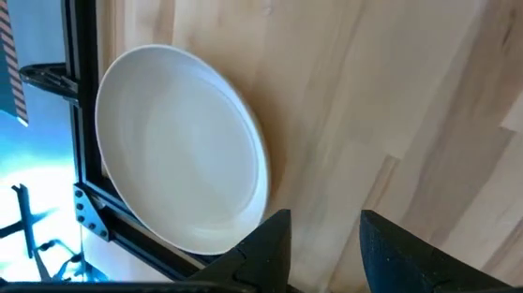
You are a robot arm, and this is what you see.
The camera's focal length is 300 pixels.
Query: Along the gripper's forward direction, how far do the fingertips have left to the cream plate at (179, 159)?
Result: 20.4 cm
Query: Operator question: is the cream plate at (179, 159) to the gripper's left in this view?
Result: yep
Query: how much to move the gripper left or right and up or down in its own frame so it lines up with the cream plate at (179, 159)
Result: 13.8 cm left, 4.1 cm down
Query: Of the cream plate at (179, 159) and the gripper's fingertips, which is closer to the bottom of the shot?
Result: the gripper's fingertips
